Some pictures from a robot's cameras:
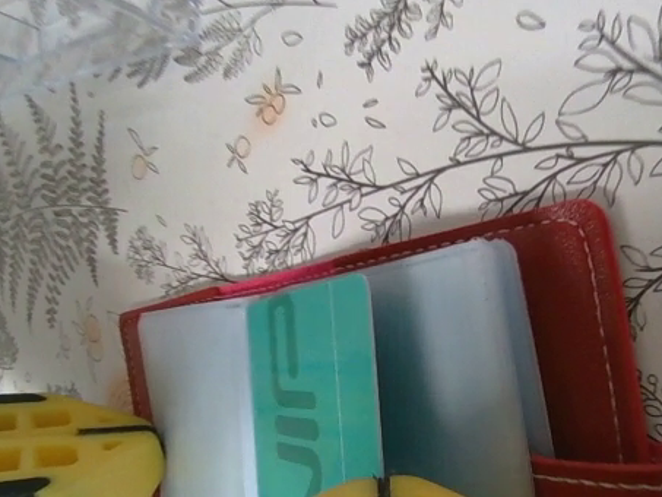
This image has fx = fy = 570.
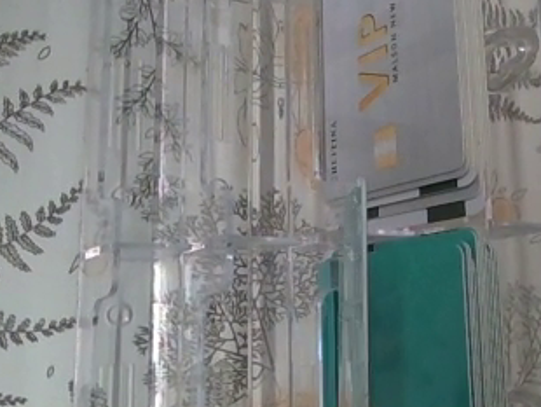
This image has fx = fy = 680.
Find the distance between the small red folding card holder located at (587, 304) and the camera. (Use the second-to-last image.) Around 9.0 centimeters.
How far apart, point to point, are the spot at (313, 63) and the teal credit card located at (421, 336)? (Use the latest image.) Just about 13.4 centimeters.
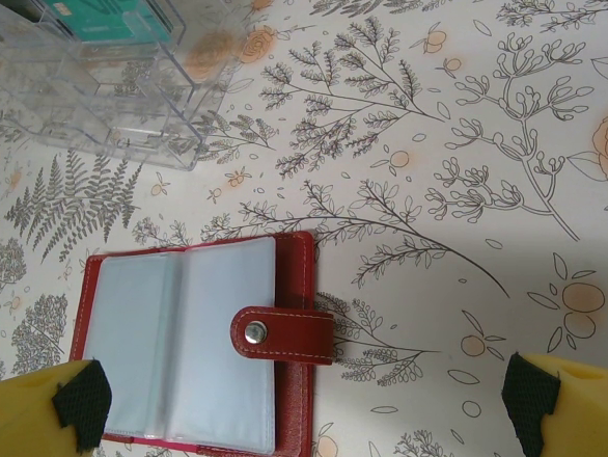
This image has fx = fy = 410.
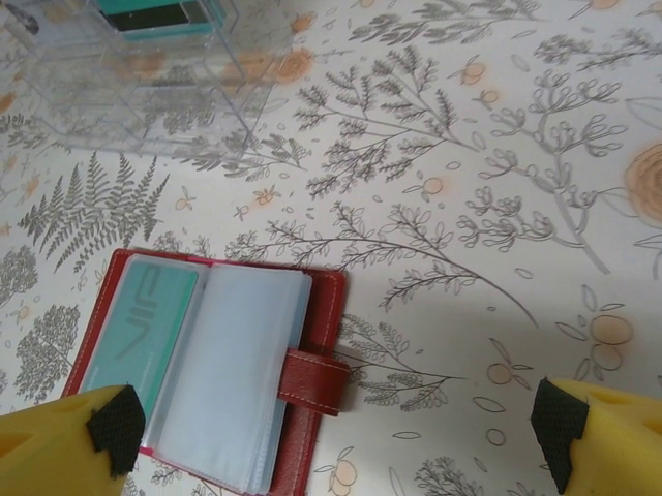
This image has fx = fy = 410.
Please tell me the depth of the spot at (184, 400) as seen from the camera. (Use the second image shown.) Roughly 21.9 centimeters.
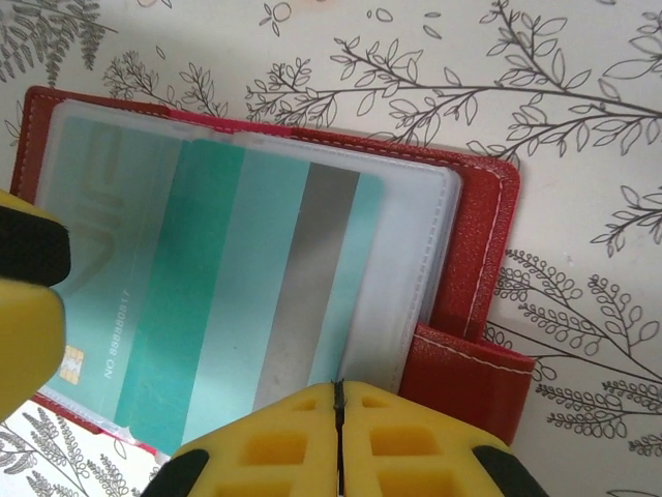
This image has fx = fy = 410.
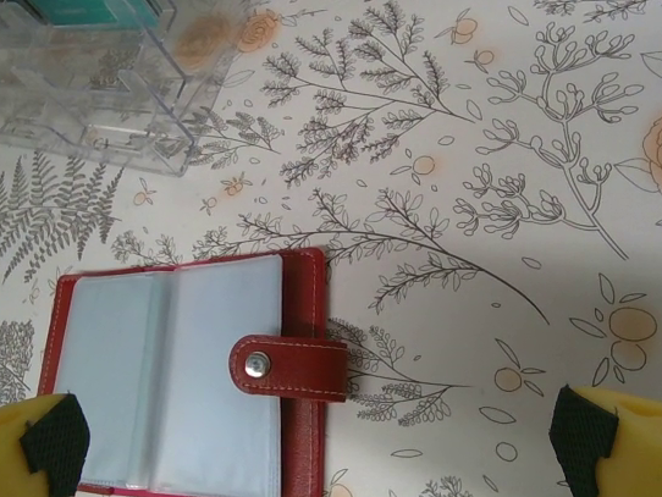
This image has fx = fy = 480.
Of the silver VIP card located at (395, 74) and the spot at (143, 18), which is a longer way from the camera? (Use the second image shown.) I think the spot at (143, 18).
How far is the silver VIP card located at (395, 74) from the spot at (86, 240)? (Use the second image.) The distance is about 10.8 centimeters.
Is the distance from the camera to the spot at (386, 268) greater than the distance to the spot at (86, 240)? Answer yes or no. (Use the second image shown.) no
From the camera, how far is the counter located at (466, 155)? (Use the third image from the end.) It's roughly 19.4 centimeters from the lens.
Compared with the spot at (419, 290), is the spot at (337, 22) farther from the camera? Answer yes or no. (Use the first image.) yes
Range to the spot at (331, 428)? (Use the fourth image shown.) It's about 17.2 centimeters away.
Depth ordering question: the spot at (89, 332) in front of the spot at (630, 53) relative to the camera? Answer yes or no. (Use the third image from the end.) no
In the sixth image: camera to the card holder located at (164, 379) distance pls Approximately 20.9 centimeters.
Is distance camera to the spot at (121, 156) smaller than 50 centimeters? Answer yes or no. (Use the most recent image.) yes
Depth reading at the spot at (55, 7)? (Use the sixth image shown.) It's about 24.6 centimeters away.
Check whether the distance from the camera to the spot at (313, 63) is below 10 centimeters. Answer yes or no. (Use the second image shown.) no
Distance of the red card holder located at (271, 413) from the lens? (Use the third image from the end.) About 16.8 centimeters from the camera.
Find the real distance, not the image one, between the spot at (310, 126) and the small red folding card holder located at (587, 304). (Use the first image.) Roughly 7.7 centimeters.
